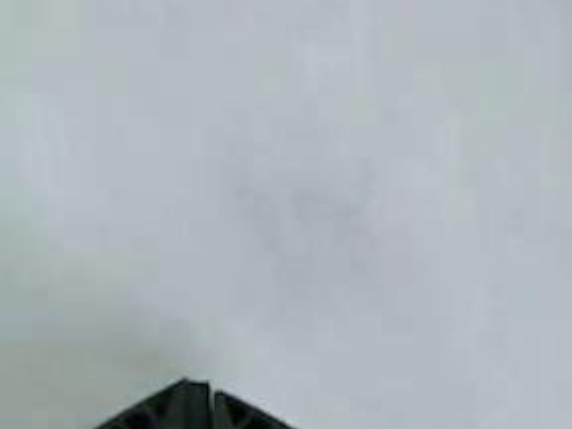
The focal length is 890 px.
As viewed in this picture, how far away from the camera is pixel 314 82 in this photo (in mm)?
136

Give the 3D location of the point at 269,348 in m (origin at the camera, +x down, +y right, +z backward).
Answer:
(0.021, -0.003, -0.136)

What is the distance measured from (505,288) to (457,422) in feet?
0.069

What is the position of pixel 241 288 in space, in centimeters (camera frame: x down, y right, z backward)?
(1.1, -0.7, -13.7)

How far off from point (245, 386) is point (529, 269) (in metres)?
0.046

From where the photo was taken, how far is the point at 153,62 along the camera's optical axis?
13.8cm

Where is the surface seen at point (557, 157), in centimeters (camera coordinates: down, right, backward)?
(-0.8, 3.9, -13.2)

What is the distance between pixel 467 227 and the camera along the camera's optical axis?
134 millimetres

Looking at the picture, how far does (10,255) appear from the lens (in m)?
0.140

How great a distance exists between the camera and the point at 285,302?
0.136 metres

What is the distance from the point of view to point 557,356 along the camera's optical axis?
0.132 m

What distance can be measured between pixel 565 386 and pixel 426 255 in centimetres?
2.8

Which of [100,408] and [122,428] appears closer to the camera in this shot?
[122,428]

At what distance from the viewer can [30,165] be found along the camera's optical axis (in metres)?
0.140

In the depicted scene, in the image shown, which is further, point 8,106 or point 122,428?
point 8,106

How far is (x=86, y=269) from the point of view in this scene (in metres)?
0.139

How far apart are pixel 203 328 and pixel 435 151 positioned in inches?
1.73

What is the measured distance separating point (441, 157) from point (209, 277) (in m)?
0.039

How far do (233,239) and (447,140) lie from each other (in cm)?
3.5

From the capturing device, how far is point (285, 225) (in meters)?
0.136

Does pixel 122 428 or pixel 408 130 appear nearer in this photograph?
pixel 122 428
